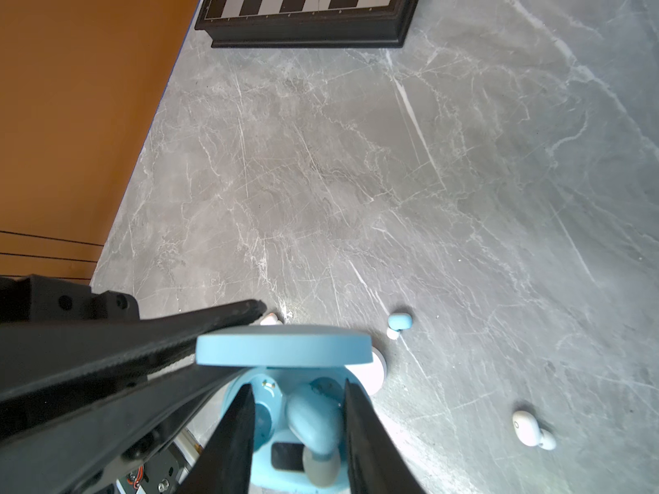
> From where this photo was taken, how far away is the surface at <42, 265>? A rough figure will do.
0.45 m
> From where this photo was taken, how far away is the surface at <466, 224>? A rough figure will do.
0.27 m
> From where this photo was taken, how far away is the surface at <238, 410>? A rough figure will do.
0.08 m
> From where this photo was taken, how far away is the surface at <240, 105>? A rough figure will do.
0.39 m
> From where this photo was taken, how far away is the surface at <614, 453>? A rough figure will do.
0.22 m
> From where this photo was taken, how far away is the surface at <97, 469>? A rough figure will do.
0.07 m
